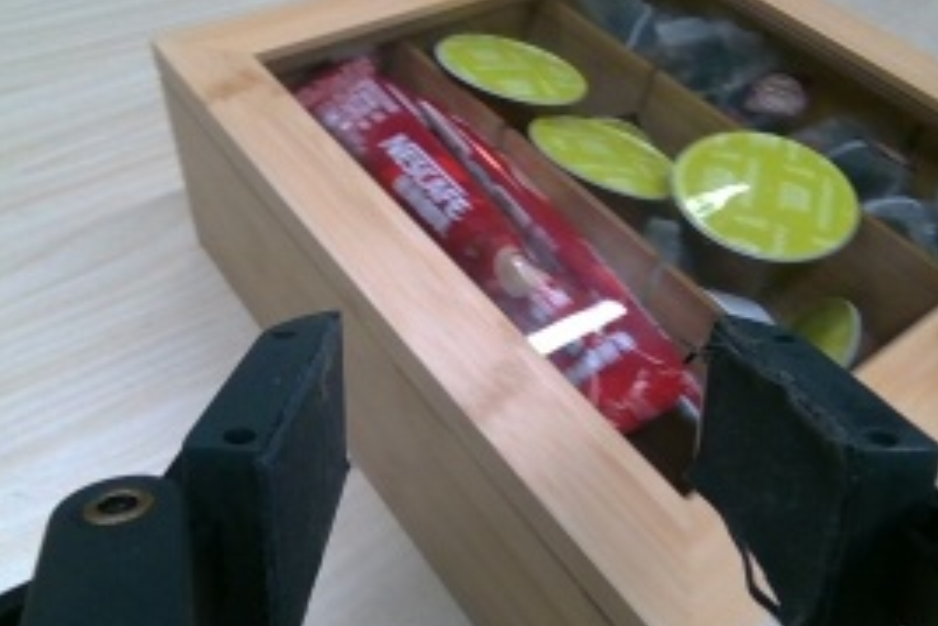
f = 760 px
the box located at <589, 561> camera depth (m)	0.139
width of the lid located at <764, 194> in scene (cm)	5.3
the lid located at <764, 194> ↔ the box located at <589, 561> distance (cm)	13.2
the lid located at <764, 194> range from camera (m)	0.219
